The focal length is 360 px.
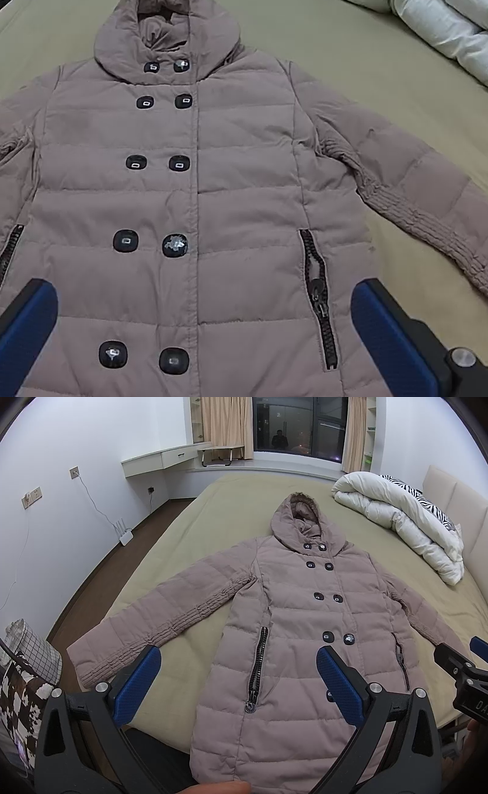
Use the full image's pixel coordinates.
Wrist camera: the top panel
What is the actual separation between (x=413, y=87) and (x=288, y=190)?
0.39 meters

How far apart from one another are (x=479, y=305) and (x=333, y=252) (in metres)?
0.19

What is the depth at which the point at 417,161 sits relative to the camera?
0.41m

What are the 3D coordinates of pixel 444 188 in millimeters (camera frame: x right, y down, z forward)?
(242, -9, 385)

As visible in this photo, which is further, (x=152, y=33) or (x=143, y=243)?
(x=152, y=33)

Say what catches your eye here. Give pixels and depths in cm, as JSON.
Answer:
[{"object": "rolled white duvet", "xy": [424, 6], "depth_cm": 65.5}]

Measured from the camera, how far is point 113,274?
0.971ft

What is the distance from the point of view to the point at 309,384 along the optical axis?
25.7cm

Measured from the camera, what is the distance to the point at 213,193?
0.36 meters

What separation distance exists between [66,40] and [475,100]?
31.79 inches

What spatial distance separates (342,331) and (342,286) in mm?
42

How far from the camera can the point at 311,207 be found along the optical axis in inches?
14.16

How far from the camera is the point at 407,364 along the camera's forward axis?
3.10 inches

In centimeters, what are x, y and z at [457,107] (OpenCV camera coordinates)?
(38.7, -15.4, 54.9)

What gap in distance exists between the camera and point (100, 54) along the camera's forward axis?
19.35 inches

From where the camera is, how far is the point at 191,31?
20.57 inches

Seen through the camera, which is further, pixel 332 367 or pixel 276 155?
pixel 276 155

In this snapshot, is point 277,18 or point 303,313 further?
point 277,18
